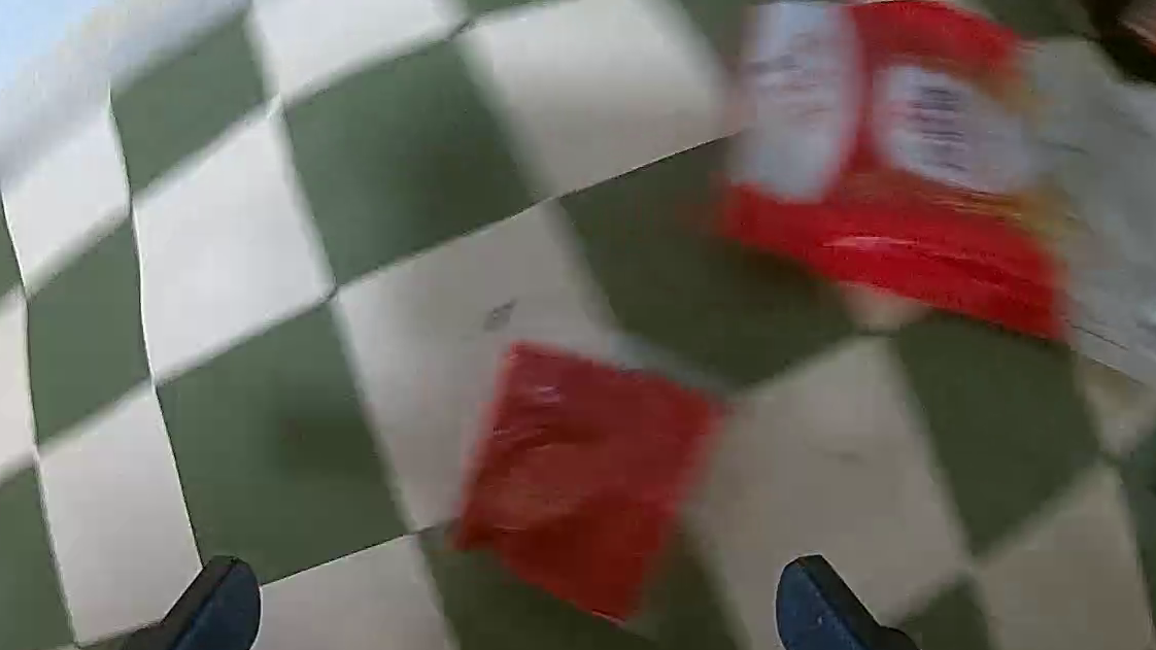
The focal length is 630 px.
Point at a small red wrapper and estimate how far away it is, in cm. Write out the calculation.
Pixel: (582, 475)
Opposite edges: (540, 588), (621, 367)
Span in pixels = √((621 - 540)² + (588 - 367)²) = 235 px
True span ≈ 6.7 cm
Depth = focal length · true span / span in pixels = 630 · 6.7 / 235 = 18.0 cm
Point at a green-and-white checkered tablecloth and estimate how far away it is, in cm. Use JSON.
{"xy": [326, 252], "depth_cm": 20.7}
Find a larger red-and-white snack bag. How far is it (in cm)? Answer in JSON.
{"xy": [891, 151], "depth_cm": 18.3}
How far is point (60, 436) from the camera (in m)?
0.210
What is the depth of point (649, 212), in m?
0.194
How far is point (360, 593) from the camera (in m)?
0.178
